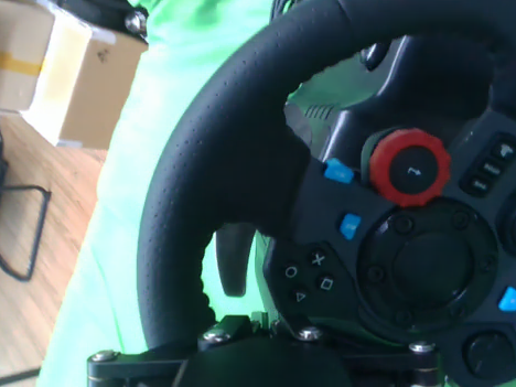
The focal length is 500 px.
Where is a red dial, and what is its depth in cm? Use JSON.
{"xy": [411, 160], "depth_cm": 22.3}
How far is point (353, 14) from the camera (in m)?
0.186
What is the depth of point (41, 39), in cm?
165.5
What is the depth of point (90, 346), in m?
0.686
